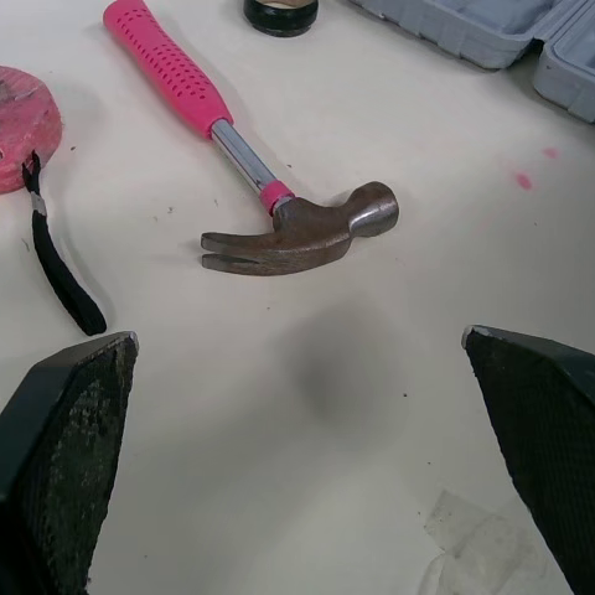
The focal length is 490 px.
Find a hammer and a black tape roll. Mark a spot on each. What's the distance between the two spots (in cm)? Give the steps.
Hammer: at (312, 234), depth ≈ 15.5 cm
Black tape roll: at (290, 21), depth ≈ 22.8 cm
Difference across the image ≈ 11.0 cm
Depth difference = 22.8 − 15.5 = 7.3 cm
Distance = √(difference across the image² + depth difference²) = √(11.0² + 7.3²) = 13.2 cm
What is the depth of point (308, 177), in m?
0.187
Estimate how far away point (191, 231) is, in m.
0.167
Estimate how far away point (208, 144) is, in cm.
18.8
